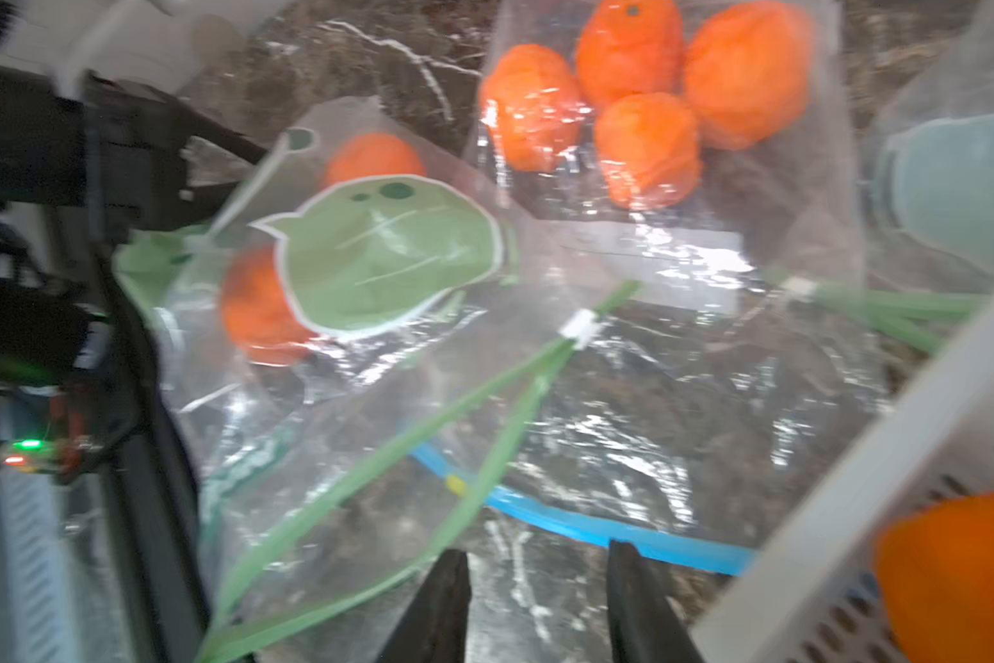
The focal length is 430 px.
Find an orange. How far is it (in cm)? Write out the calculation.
Location: (750, 49)
Opposite edges: (684, 70), (808, 79)
Span in the image = sqrt((808 - 684)**2 + (79 - 70)**2) = 124 px
Actual span ~ 6.8 cm
Depth = focal length * actual span / span in the image = 430 * 6.8 / 124 = 23.6 cm
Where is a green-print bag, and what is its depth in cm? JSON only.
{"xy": [374, 311], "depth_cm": 21.5}
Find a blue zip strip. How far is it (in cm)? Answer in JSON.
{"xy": [699, 554], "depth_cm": 20.7}
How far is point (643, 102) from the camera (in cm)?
24.1
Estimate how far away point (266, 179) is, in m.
0.251
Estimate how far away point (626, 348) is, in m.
0.253
